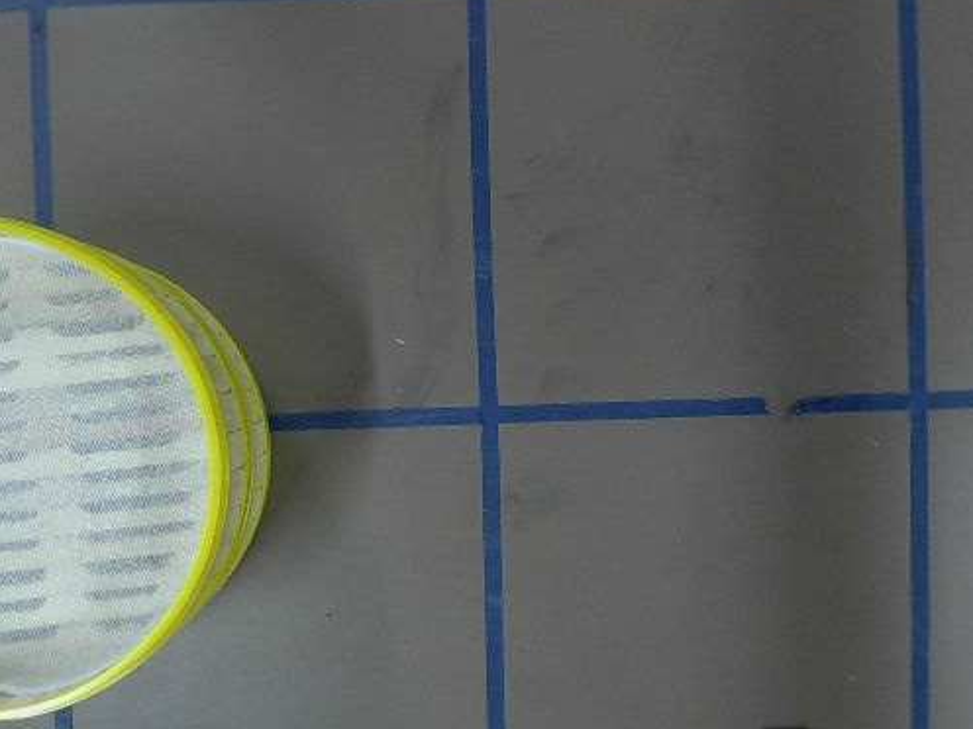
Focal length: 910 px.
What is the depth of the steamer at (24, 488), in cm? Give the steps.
Actual size ≈ 21.0 cm
Opposite edges: (24, 224), (24, 718)
Size in pixels = 718 − 224 = 494 px
Depth = focal length × actual size ÷ size in pixels = 910 × 21.0 ÷ 494 = 38.7 cm
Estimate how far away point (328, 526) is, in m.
0.505
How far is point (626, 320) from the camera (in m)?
0.499
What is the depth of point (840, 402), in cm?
50.0
